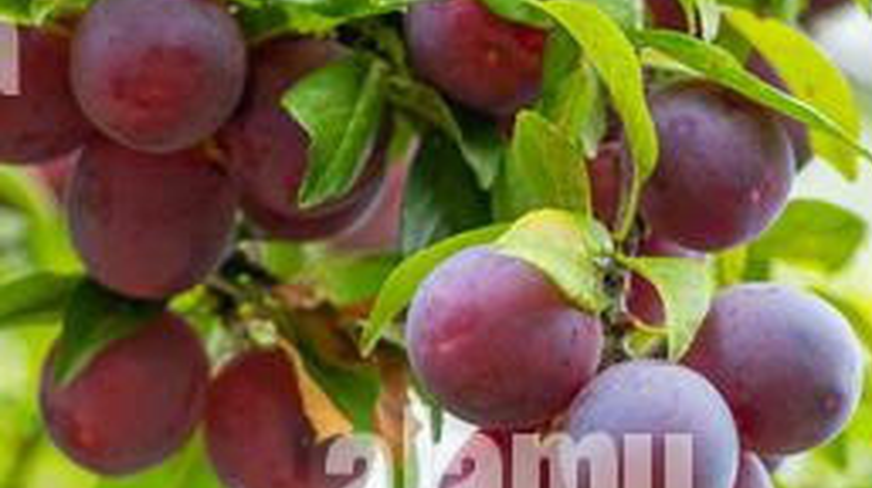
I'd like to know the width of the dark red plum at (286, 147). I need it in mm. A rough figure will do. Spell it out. thirty millimetres
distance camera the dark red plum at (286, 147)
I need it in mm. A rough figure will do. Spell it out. seven hundred ninety-three millimetres
